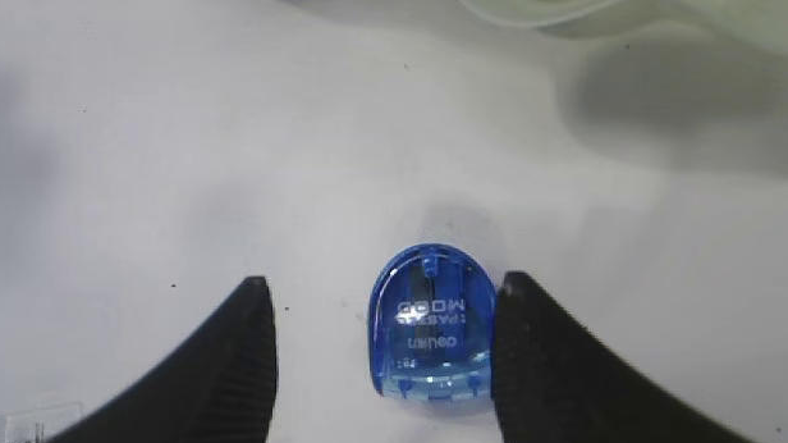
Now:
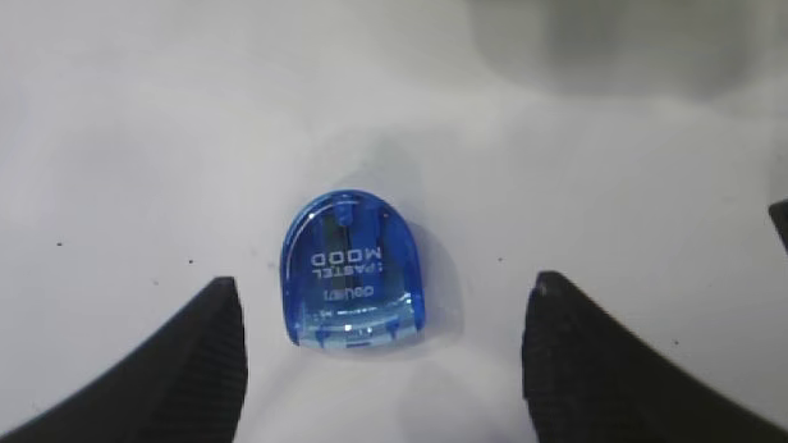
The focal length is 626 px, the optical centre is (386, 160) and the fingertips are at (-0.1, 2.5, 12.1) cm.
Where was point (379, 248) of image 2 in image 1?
[463, 300]
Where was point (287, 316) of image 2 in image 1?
[372, 363]
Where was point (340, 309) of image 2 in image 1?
[423, 358]
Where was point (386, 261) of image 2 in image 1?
[469, 315]
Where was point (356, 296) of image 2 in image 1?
[439, 346]
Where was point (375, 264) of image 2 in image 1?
[458, 315]
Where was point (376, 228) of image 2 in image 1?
[460, 282]
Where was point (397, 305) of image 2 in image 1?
[478, 361]
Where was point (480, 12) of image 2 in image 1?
[570, 92]
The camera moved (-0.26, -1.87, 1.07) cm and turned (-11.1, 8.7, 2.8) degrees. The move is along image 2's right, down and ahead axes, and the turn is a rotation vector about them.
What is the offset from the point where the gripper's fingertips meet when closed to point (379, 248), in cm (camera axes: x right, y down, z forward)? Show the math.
In image 1: (463, 300)
Lens distortion: small
Without the rotation = (463, 300) rotated by (11.1, -8.7, -2.8) degrees = (370, 174)
Shift in y = 174 - 248 = -74 px
Pixels from centre = 174 - 160 = 14 px
Depth = (focal length × move down - pixels from centre × move ahead) / shift = (626 × (-1.87) - 14 × 1.07) / (-74) = (-1170.62 - 14.98) / (-74) = -1185.6 / (-74) = 16.0 cm
Right of the camera = (x - centre x) × depth / focal length = (379 - 386) × 16.0 / 626 = -0.2 cm
Down from the camera = (y - centre y) × depth / focal length = (248 - 160) × 16.0 / 626 = 2.2 cm
From the fingertips = (right, down, depth) - fingertips = (-0.2, 2.2, 16.0) - (-0.1, 2.5, 12.1) = (-0.1, -0.3, 3.9) cm
Is that point where the fingertips would close? no
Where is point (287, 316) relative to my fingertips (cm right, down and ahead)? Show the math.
In image 1: (372, 363)
Lens distortion: small
Without the rotation = (372, 363) rotated by (11.1, -8.7, -2.8) degrees = (285, 240)
Shift in y = 240 - 316 = -76 px
Pixels from centre = 240 - 160 = 80 px
Depth = (focal length × move down - pixels from centre × move ahead) / shift = (626 × (-1.87) - 80 × 1.07) / (-76) = (-1170.62 - 85.6) / (-76) = -1256.22 / (-76) = 16.5 cm
Right of the camera = (x - centre x) × depth / focal length = (287 - 386) × 16.5 / 626 = -2.6 cm
Down from the camera = (y - centre y) × depth / focal length = (316 - 160) × 16.5 / 626 = 4.1 cm
From the fingertips = (right, down, depth) - fingertips = (-2.6, 4.1, 16.5) - (-0.1, 2.5, 12.1) = (-2.5, 1.6, 4.4) cm
Is that point where the fingertips would close? no
